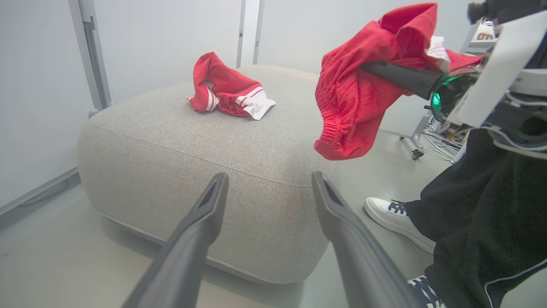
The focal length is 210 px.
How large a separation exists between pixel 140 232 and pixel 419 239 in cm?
79.6

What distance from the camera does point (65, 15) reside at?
48.4cm

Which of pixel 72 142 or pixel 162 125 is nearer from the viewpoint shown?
pixel 162 125

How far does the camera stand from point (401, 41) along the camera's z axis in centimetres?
17.8

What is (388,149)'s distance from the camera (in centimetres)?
128.2

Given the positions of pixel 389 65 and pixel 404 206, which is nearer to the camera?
pixel 389 65

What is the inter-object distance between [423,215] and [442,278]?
0.207 meters

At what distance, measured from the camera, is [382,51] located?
191mm

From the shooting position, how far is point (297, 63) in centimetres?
127.4

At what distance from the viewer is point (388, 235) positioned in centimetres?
69.1

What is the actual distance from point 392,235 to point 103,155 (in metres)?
0.833

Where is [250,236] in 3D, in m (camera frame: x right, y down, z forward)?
(-0.036, 0.147, 0.343)

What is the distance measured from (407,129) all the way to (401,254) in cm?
93.1

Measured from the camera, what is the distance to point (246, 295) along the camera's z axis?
46.6cm

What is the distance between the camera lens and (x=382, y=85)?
7.93 inches

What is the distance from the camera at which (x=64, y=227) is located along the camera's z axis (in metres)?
0.517

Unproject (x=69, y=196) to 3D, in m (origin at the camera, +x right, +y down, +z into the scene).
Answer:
(-0.614, 0.149, 0.604)

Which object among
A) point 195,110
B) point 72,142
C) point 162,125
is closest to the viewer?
point 162,125

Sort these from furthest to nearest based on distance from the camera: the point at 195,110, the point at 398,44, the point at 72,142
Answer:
1. the point at 72,142
2. the point at 195,110
3. the point at 398,44

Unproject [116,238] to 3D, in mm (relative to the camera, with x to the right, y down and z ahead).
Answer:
(-403, 237, 524)

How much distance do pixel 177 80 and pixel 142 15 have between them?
1.005 feet

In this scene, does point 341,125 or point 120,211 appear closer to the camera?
point 341,125

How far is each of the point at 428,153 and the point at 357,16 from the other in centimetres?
98.5
